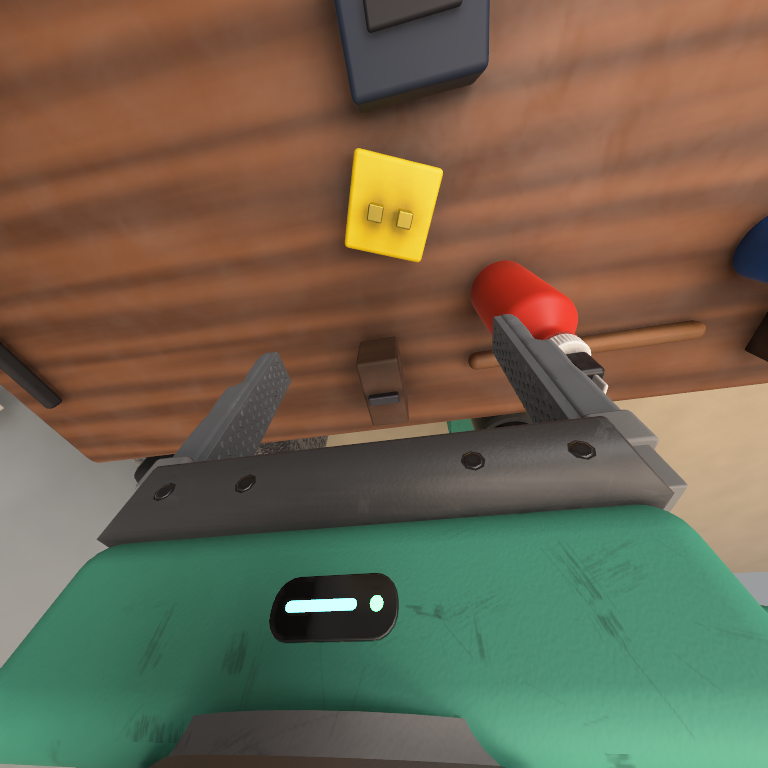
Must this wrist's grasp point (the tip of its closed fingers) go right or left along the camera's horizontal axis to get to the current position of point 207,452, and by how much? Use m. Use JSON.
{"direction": "left", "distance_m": 0.059}

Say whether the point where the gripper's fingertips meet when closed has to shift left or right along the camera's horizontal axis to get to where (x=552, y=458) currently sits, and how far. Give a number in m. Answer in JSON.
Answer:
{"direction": "right", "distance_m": 0.033}

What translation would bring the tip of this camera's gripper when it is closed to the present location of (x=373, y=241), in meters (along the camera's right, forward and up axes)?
(-0.008, 0.062, 0.089)

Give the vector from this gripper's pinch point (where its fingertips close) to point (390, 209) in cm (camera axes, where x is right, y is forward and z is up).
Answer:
(0.5, 5.0, 10.5)

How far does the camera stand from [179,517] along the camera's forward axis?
0.06m

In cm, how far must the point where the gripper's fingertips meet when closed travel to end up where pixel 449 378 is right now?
19.1

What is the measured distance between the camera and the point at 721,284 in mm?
260

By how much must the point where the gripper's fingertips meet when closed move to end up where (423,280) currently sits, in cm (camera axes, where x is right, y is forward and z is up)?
(3.6, 11.2, 7.8)

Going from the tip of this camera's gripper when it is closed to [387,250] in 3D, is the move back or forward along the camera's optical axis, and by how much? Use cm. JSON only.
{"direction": "forward", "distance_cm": 6.5}

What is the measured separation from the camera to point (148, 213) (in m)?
0.24

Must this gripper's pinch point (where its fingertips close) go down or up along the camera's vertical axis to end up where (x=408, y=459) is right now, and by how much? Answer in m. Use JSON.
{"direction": "down", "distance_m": 0.034}

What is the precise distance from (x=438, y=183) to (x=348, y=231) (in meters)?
0.07

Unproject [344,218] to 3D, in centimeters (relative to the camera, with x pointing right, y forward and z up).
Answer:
(-3.3, 23.6, 13.6)

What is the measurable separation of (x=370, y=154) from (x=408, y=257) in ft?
0.22

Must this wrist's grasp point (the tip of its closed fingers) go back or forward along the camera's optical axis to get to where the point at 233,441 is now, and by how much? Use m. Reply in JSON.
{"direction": "back", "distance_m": 0.044}

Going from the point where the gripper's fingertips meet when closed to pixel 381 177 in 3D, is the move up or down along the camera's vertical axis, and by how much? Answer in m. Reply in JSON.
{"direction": "up", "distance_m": 0.120}

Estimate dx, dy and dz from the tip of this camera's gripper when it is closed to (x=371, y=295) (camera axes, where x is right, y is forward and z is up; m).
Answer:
(-0.012, 0.121, 0.067)

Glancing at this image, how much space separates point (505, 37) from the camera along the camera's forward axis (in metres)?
0.18

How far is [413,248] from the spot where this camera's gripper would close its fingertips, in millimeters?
109

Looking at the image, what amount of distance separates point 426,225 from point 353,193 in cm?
5.5
